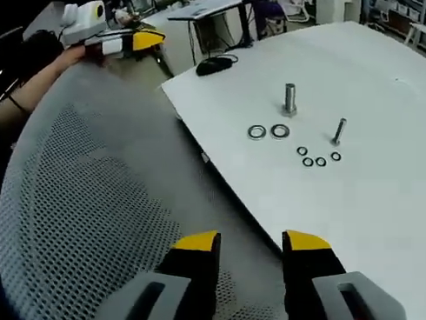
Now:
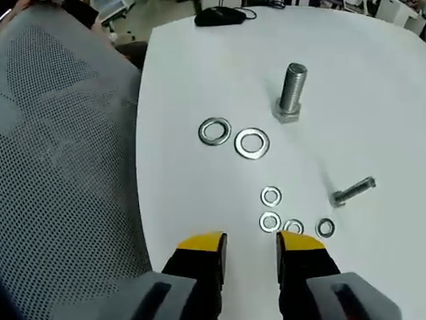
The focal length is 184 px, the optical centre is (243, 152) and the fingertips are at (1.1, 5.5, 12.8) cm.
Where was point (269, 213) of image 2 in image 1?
[305, 159]
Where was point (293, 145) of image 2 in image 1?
[302, 125]
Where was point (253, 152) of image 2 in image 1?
[282, 135]
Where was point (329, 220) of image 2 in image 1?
[336, 152]
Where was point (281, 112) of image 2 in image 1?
[288, 112]
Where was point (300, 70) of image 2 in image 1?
[292, 86]
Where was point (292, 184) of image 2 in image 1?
[309, 143]
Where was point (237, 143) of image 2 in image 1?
[272, 134]
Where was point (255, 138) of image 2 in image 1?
[280, 129]
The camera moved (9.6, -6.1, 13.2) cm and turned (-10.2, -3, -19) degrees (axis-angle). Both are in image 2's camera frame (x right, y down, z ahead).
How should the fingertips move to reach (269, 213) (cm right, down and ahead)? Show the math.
Same point in image 1: (305, 159)
Lens distortion: small
Corrected for the turn = (305, 159) rotated by (10.2, 3, 19) degrees = (315, 148)
Parallax in y = 148 - 213 = -65 px
Pixels from centre = 148 - 152 = -4 px
Depth = (focal length * move down - pixels from centre * move ahead) / parallax = (184 * (-6.1) - (-4) * 13.2) / (-65) = (-1122.4 - (-52.8)) / (-65) = -1069.6 / (-65) = 16.5 cm
Right of the camera ≈ 2.4 cm
Down from the camera ≈ 5.8 cm
From the fingertips = (right, down, depth) - fingertips = (2.4, 5.8, 16.5) - (1.1, 5.5, 12.8) = (1.3, 0.3, 3.7) cm
Would closing now pinch that exact spot? no
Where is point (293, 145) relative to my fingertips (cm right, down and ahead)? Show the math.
Same point in image 1: (302, 125)
Lens distortion: too large to triangulate
Depth by eye ≈ 19.3 cm
Right of the camera ≈ 5.4 cm
Down from the camera ≈ -0.7 cm
From the fingertips = (right, down, depth) - fingertips = (5.4, -0.7, 19.3) - (1.1, 5.5, 12.8) = (4.3, -6.2, 6.5) cm
Would closing now pinch that exact spot? no
